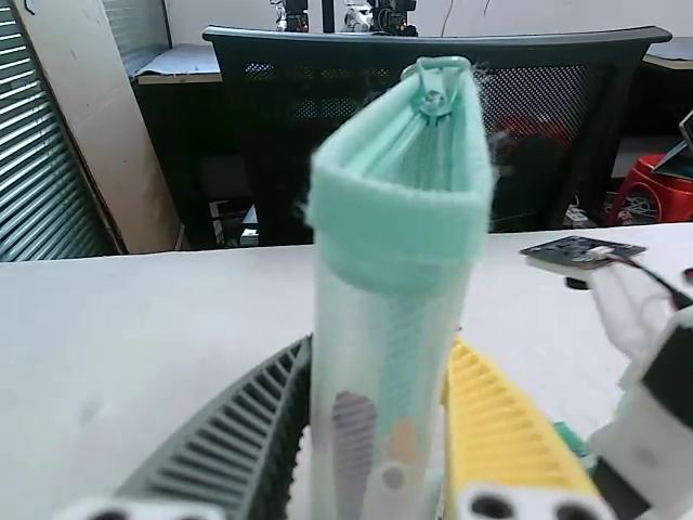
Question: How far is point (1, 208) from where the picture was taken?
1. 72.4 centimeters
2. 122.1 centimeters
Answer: 1

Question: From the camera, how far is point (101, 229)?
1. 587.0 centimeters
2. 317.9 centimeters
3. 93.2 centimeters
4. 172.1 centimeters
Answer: 3

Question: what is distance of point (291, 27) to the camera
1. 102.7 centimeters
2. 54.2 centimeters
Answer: 1

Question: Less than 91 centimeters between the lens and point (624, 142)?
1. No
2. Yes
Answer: 1

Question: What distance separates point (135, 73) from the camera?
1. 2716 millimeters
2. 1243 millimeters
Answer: 2

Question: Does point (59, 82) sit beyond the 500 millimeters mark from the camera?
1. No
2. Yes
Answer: 2

